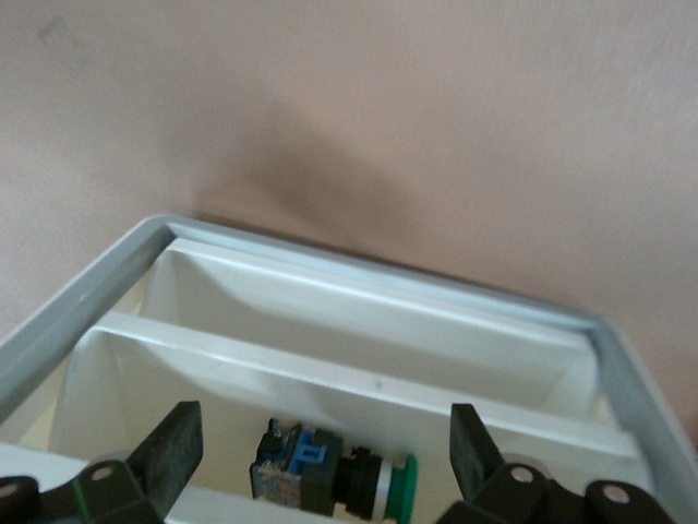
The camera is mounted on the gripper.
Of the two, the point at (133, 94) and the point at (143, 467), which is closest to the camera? the point at (143, 467)
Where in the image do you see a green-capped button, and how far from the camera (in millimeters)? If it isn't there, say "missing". (333, 483), 197 mm
